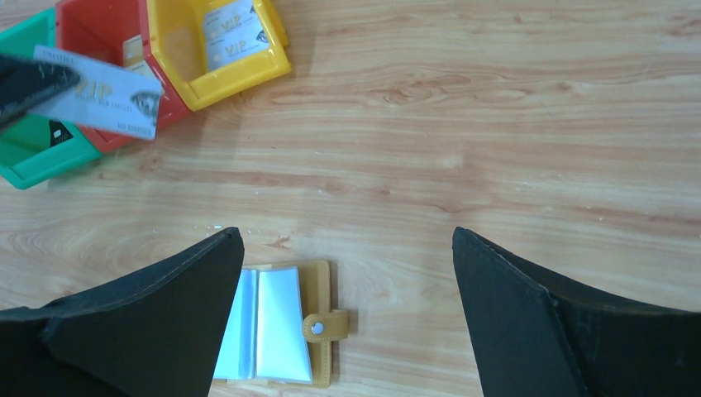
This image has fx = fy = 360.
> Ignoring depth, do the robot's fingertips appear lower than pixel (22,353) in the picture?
No.
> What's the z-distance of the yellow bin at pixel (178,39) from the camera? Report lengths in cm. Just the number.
38.4
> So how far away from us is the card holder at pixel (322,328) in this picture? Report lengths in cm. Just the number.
27.8
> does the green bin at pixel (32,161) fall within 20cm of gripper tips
No.
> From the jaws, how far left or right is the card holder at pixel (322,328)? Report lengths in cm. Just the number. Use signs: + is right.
-1.3
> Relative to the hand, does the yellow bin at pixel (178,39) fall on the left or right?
left
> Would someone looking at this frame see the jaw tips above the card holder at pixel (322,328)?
Yes.
